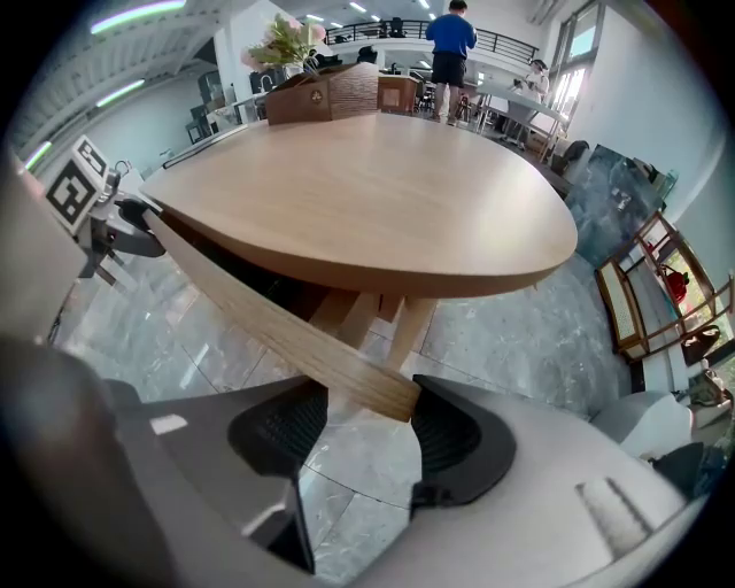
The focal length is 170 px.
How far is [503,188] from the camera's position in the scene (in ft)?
0.301

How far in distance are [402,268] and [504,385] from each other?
0.609m

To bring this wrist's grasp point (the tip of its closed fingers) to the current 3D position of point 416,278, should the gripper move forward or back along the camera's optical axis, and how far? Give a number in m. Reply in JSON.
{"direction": "back", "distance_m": 0.055}

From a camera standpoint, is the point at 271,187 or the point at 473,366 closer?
the point at 271,187

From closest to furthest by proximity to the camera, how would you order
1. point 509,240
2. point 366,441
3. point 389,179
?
1. point 509,240
2. point 389,179
3. point 366,441

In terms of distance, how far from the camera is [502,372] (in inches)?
16.73

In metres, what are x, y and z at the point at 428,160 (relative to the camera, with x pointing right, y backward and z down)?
(0.044, -0.105, -0.095)

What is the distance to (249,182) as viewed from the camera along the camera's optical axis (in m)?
0.084

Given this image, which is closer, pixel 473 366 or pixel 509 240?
pixel 509 240

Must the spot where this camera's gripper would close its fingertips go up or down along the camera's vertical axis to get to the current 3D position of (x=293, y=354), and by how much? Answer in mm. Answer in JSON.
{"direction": "up", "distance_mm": 26}

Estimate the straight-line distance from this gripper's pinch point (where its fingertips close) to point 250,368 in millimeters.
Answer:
485

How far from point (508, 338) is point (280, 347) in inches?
26.50

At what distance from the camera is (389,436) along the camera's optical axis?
0.347 metres

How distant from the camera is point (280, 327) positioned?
6.8 centimetres

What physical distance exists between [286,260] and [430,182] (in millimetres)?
84

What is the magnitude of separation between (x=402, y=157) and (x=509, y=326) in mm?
658

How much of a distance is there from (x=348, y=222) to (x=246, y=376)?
0.553m

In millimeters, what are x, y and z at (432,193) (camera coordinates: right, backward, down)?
(31, -76, -47)

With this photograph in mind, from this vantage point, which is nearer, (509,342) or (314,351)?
(314,351)

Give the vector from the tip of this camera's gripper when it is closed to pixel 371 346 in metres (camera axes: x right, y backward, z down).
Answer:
(0.013, -0.364, 0.105)

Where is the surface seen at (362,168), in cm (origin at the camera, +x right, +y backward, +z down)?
(-0.4, -9.0, -7.2)

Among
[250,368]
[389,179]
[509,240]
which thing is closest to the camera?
[509,240]

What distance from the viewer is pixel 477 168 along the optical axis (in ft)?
0.355

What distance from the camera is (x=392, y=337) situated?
0.487 metres

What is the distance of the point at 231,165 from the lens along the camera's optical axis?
0.108 metres

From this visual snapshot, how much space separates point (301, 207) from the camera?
66 mm

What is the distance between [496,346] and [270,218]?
0.645 m
